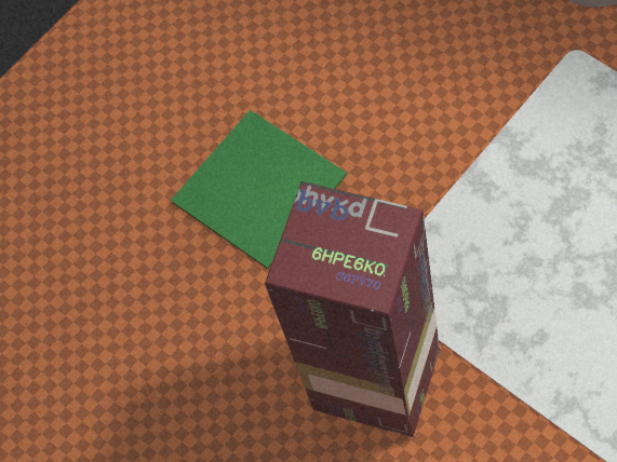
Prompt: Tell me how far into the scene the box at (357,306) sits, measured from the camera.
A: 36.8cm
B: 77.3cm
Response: B

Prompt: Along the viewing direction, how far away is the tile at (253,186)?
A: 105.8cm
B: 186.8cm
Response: A

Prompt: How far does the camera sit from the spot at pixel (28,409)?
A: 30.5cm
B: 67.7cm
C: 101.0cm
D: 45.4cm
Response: C

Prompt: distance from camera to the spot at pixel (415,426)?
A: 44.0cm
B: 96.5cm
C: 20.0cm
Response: B

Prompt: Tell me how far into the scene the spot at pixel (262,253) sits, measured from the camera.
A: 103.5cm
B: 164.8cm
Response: A

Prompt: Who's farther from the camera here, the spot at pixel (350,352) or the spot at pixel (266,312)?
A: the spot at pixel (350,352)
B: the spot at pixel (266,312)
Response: B

